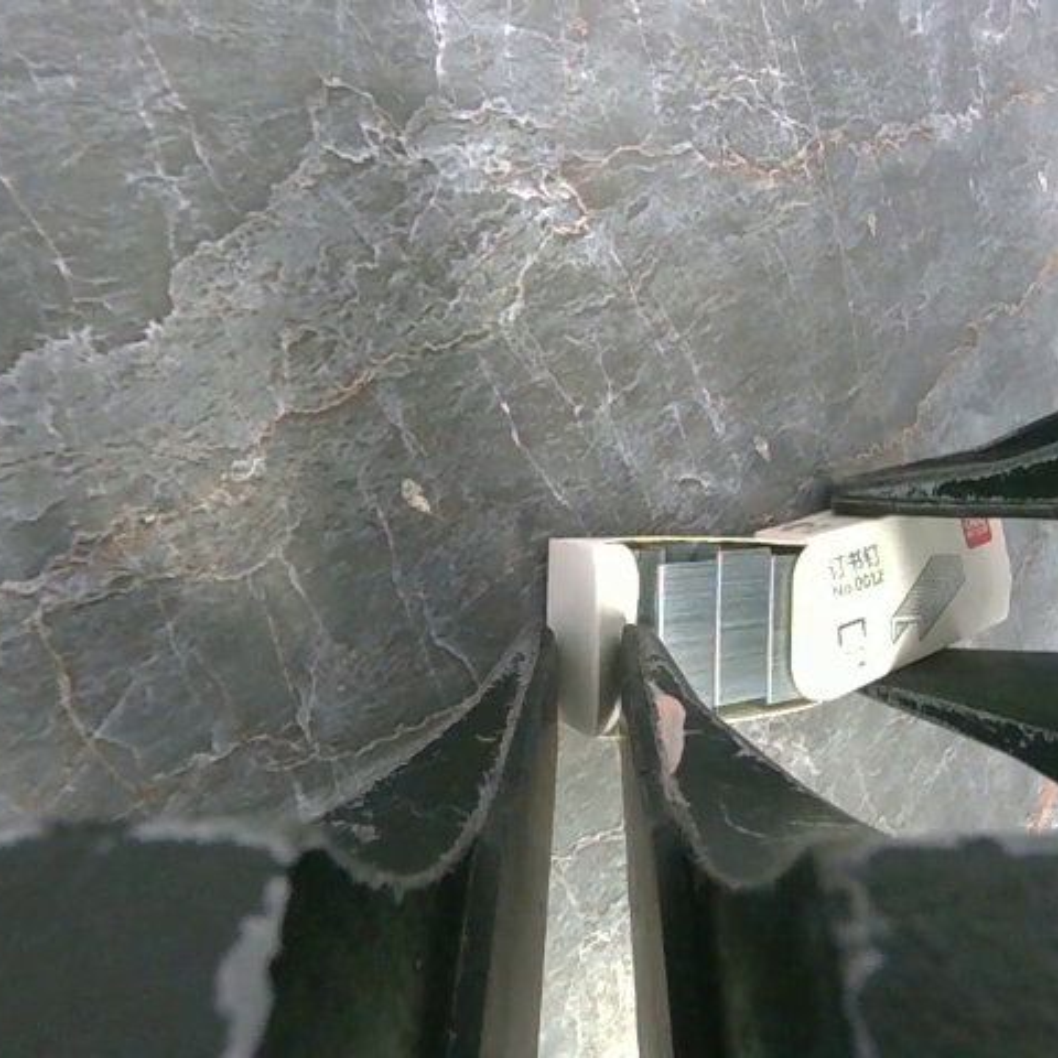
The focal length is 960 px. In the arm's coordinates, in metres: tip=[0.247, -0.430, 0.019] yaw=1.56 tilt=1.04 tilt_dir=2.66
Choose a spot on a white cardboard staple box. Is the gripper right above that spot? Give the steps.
White cardboard staple box: at (898, 578)
Going straight down, the gripper lands at: (556, 645)
Offset right in the image ~ 0.065 m
Offset up in the image ~ 0.010 m
Image right, in the arm's axes = (cos(yaw), sin(yaw)) = (cos(1.56), sin(1.56)) = (0.011, 1.000)
Image up, in the arm's axes = (-sin(yaw), cos(yaw)) = (-1.000, 0.011)
Move = offset right * image right + offset up * image up = 0.065 * (0.011, 1.000) + 0.010 * (-1.000, 0.011) = (-0.009, 0.065) m
New position = tip + move = (0.247, -0.430) + (-0.009, 0.065) = (0.238, -0.365) m
Length of the move = sqrt((-0.009)**2 + 0.065**2) = 0.066 m
Lined up (within 0.02 m)? 0.066 >= 0.02, so no
